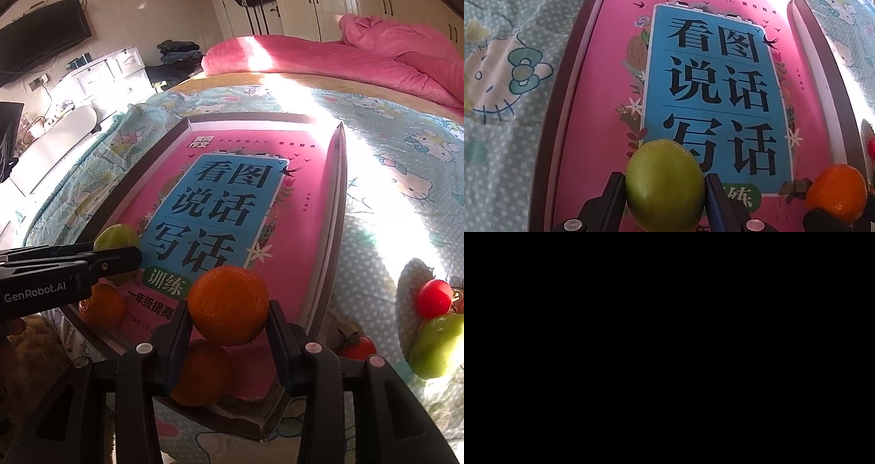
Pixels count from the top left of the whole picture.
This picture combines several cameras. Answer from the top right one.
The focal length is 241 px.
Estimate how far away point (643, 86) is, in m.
0.167
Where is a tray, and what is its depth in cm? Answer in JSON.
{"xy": [563, 99], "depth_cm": 13.9}
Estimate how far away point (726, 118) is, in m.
0.168
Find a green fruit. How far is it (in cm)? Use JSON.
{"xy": [665, 187], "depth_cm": 10.1}
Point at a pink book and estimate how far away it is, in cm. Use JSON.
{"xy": [711, 69], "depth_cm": 18.6}
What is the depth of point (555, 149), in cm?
12.8
